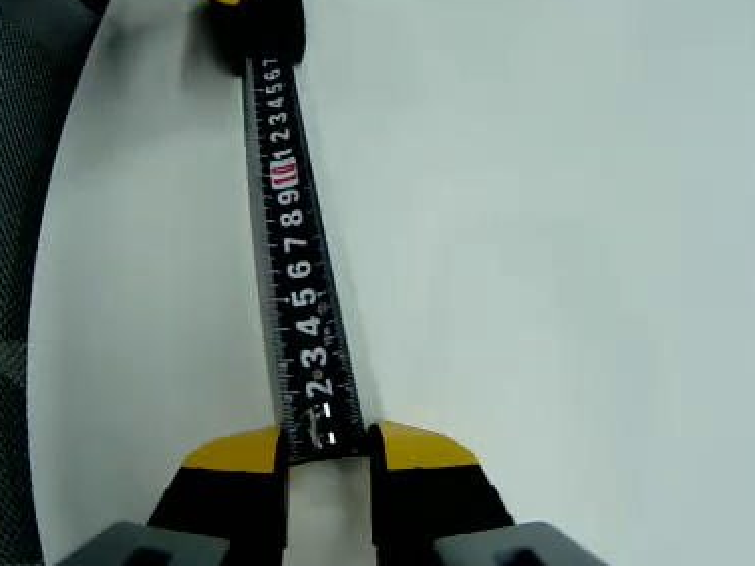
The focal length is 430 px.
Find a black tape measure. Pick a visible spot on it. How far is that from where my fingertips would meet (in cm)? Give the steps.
Where the fingertips would meet: at (346, 420), depth: about 12.5 cm
Black tape measure: at (323, 423), depth: about 11.2 cm
Forward = object depth - fingertip depth = 11.2 - 12.5 = -1.3 cm
Right of the fingertips: about -0.7 cm
Down from the fingertips: about -0.5 cm
Straight-line distance = sqrt(forward^2 + right^2 + down^2) = sqrt((-1.3)^2 + (-0.7)^2 + (-0.5)^2) = 1.6 cm
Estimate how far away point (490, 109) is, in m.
0.18
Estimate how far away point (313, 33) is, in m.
0.22
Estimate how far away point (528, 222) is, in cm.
15.5
